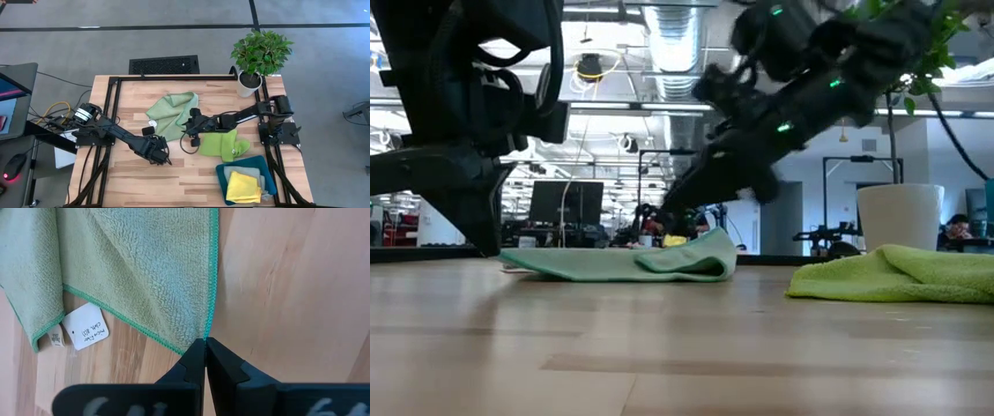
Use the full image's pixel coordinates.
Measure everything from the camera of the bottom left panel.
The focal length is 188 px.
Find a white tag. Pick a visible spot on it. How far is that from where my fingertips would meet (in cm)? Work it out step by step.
Where the fingertips would meet: pixel (204, 346), depth ≈ 11.0 cm
White tag: pixel (85, 326), depth ≈ 17.6 cm
Ahead = object depth − fingertip depth = 17.6 − 11.0 = 6.6 cm
Right of the fingertips ≈ -10.5 cm
Down from the fingertips ≈ -0.8 cm
Distance = √(ahead² + right² + down²) = √(6.6² + (-10.5)² + (-0.8)²) = 12.4 cm
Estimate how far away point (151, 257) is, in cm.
12.9
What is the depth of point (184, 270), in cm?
12.8
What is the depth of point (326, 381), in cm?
11.0
